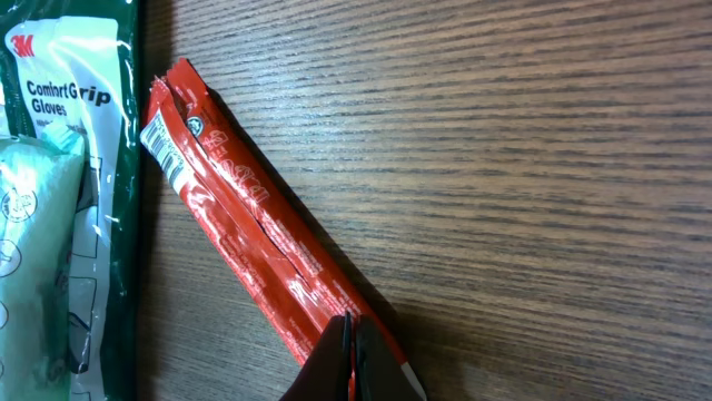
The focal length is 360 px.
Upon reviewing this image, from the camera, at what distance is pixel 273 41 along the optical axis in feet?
0.364

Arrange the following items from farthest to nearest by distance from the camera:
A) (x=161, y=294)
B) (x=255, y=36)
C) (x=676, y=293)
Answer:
(x=161, y=294) > (x=255, y=36) > (x=676, y=293)

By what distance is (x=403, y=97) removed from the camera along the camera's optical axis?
0.315ft

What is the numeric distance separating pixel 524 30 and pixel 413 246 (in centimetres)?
5.9

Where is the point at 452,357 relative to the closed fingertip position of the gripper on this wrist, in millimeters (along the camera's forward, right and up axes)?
(3, 27, -8)

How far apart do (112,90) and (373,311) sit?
0.117 metres

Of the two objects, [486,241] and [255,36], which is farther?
[255,36]

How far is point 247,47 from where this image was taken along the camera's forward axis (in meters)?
0.115

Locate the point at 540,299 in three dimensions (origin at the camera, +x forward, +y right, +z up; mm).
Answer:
(87, 46, -24)

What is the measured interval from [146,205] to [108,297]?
0.038m

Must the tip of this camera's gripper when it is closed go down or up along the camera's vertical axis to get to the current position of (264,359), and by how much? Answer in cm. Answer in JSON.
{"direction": "down", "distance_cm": 2.1}

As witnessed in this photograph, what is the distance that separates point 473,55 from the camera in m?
0.087

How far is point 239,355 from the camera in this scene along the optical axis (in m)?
0.131

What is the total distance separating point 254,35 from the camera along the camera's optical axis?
0.373ft

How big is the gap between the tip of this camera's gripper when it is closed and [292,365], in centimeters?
4.0

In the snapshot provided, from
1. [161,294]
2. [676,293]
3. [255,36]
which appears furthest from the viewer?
[161,294]

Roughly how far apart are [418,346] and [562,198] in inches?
2.15

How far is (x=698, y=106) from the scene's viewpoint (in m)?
0.071

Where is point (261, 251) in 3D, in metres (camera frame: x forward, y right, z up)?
(0.111, -0.028, -0.016)

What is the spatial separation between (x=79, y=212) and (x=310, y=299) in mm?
97

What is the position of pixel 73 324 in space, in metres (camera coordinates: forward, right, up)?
(0.139, -0.108, -0.049)

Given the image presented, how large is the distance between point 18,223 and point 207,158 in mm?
72

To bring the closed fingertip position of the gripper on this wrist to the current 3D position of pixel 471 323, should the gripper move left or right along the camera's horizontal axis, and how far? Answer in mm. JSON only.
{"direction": "right", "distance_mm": 31}

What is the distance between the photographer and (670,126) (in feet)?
0.240

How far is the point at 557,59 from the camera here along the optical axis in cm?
8.0

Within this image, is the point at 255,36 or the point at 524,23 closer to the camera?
the point at 524,23

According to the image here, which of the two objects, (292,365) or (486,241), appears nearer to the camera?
(486,241)
